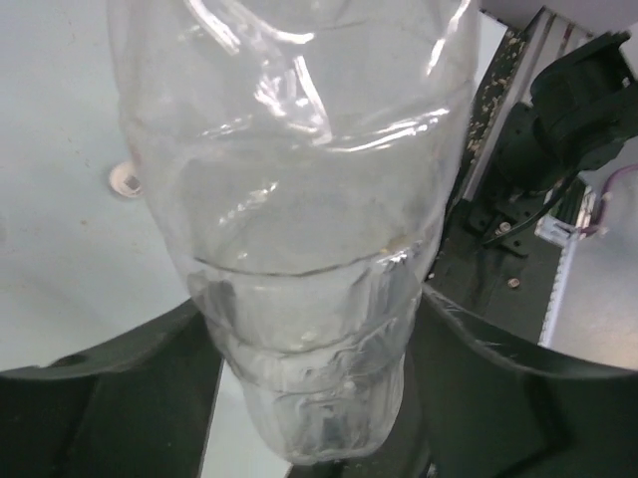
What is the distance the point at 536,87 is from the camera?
335 mm

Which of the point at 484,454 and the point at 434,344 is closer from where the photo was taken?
the point at 484,454

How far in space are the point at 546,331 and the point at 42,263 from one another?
0.44 metres

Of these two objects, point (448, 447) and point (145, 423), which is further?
point (448, 447)

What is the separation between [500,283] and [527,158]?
0.414ft

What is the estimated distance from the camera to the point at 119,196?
1.120 ft

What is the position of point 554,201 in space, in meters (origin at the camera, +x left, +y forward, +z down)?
(-0.234, 0.389, -0.041)

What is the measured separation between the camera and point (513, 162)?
0.40 metres

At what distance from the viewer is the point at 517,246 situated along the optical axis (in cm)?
38.8

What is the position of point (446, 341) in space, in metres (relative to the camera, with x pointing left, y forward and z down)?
(-0.033, 0.103, 0.026)

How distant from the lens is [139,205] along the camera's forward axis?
343mm

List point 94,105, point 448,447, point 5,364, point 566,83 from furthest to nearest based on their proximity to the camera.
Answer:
point 94,105
point 566,83
point 5,364
point 448,447

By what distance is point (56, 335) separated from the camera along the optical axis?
29.2 cm

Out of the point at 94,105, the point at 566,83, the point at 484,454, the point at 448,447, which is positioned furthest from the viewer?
the point at 94,105

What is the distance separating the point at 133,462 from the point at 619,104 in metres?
0.36

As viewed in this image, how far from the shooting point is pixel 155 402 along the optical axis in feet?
0.28

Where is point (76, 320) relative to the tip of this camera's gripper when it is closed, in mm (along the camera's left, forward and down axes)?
(189, 149, 43)

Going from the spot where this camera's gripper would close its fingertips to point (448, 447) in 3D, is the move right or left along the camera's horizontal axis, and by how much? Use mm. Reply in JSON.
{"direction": "right", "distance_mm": 35}

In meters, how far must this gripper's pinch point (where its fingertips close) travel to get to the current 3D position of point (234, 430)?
0.20

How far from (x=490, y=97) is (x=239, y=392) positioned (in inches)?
17.68

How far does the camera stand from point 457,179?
42.9cm

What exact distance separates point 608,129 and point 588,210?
152mm

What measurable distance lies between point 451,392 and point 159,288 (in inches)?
10.88

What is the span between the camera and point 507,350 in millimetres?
82

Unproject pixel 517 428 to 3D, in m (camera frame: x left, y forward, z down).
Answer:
(-0.033, 0.066, 0.032)

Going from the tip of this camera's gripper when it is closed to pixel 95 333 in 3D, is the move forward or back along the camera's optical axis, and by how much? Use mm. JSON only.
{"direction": "forward", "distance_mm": 148}

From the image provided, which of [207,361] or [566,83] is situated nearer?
[207,361]
